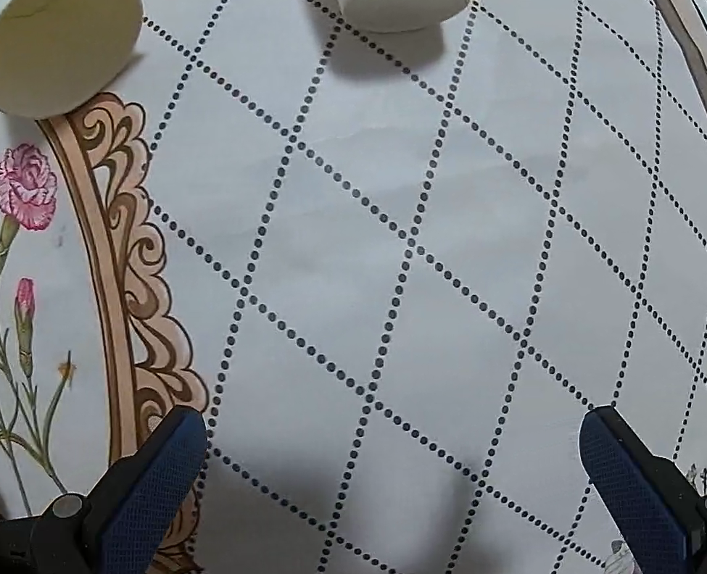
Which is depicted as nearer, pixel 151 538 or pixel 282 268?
pixel 151 538

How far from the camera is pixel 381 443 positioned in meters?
0.172

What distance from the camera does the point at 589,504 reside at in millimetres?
178

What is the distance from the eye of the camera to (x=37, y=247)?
164mm

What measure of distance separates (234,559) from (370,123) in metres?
0.197

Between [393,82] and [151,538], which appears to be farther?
[393,82]

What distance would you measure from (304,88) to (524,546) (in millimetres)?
230

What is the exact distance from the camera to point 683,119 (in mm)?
191

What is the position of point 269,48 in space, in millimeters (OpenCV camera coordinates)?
(-39, -104, 174)

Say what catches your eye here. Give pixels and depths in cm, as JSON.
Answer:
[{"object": "dotted tablecloth", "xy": [397, 225], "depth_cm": 17.6}]

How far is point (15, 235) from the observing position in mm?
163

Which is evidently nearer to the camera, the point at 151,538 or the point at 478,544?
the point at 151,538

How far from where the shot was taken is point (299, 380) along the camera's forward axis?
17.1 centimetres

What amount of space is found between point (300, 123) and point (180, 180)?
54 millimetres

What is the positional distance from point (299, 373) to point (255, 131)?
0.324ft

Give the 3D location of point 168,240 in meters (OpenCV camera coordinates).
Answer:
(-0.075, -0.018, 0.169)

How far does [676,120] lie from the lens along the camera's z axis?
19.0 cm

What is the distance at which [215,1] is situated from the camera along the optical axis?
0.568 ft
